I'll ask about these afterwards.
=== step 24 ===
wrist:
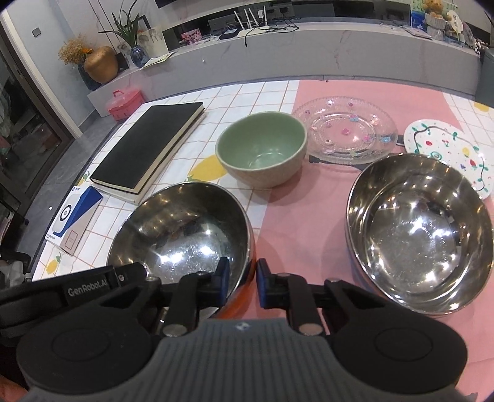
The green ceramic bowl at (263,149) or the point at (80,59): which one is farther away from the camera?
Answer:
The point at (80,59)
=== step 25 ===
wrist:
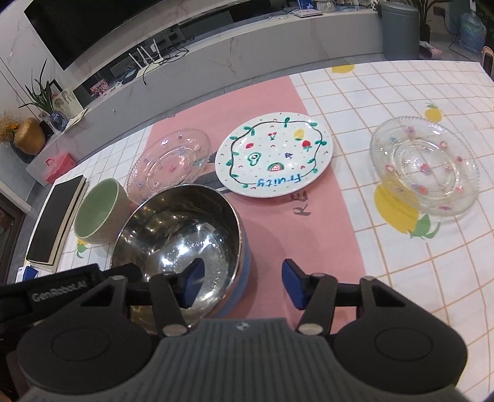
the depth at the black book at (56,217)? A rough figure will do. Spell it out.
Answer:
Thirty-six centimetres
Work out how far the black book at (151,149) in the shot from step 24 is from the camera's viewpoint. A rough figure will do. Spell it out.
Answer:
Thirty-four centimetres
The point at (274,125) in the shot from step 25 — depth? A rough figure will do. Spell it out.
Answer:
Thirty centimetres
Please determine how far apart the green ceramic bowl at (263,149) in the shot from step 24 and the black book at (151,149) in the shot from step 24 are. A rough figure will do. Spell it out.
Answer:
Eighteen centimetres
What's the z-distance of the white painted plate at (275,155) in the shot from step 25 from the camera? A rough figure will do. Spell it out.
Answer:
Twenty-seven centimetres
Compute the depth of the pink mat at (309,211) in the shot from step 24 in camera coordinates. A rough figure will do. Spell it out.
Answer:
Twenty-three centimetres
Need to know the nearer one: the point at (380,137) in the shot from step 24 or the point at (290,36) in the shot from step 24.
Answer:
The point at (380,137) in the shot from step 24
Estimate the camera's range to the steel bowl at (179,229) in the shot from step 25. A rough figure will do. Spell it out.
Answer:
Nineteen centimetres
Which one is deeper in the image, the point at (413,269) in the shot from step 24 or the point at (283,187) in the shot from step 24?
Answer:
The point at (283,187) in the shot from step 24
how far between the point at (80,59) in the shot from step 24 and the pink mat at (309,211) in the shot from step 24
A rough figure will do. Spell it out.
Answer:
Two hundred thirty-three centimetres
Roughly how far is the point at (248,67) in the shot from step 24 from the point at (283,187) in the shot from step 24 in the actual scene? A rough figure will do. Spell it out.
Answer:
One hundred thirty centimetres
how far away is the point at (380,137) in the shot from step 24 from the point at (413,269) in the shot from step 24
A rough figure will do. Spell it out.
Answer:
Nineteen centimetres
